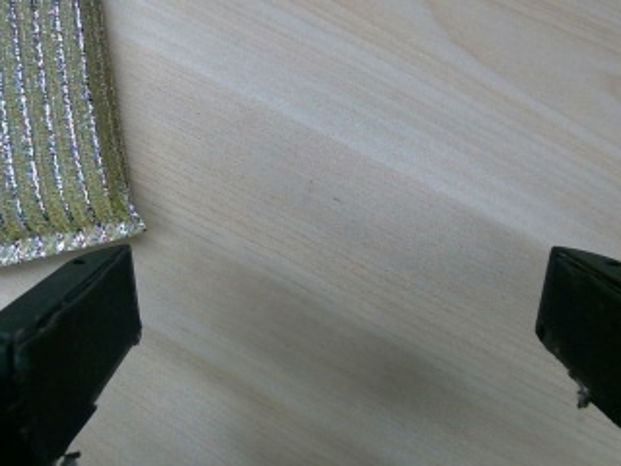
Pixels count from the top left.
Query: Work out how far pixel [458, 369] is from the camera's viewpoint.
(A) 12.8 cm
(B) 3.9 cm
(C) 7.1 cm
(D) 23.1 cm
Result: A
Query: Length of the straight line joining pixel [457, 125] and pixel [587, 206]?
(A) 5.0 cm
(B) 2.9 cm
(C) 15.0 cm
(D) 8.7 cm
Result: A
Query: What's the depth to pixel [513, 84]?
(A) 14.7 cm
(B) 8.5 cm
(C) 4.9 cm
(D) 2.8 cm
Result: A
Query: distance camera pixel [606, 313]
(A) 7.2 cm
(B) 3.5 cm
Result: A
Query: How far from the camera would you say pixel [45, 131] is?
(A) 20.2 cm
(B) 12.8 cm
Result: B
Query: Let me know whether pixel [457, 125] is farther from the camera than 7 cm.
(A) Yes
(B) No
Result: A
